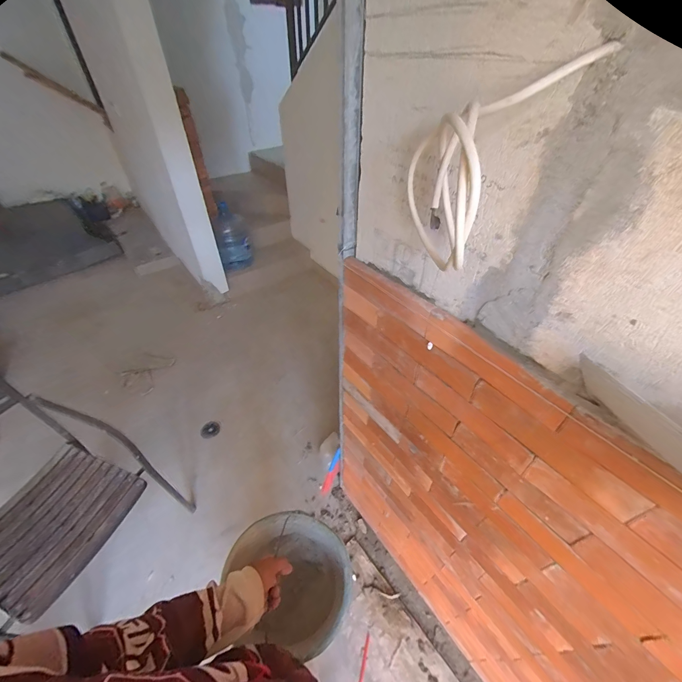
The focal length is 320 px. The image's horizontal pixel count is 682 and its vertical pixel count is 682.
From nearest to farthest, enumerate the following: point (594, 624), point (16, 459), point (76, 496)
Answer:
point (594, 624) → point (76, 496) → point (16, 459)

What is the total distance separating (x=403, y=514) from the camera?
1.032m

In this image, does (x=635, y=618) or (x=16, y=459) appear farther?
(x=16, y=459)

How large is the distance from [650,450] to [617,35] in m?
0.393

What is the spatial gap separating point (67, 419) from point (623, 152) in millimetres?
1527

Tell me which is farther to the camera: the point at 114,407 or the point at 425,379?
the point at 114,407

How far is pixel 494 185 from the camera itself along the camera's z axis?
1.273ft

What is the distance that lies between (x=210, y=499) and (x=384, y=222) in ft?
4.676

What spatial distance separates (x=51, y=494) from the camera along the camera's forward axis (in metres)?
1.029

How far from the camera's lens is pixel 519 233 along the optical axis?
0.388m

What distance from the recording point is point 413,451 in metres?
0.798

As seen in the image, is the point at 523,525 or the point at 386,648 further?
the point at 386,648

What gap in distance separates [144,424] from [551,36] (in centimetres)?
204.9

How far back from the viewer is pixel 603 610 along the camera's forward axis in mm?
501

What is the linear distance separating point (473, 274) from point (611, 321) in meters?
0.168

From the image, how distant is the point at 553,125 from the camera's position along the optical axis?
0.316 meters

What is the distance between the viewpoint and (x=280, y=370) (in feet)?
6.575

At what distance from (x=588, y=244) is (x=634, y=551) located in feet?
1.327

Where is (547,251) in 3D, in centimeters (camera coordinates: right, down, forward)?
(23.9, -10.3, 37.0)

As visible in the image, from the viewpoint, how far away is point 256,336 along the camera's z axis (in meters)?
2.108

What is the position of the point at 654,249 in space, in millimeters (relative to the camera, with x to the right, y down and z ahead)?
(288, -84, 295)

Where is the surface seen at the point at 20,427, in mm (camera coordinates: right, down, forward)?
(-1518, 411, 1521)

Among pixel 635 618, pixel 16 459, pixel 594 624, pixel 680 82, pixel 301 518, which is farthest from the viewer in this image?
pixel 16 459
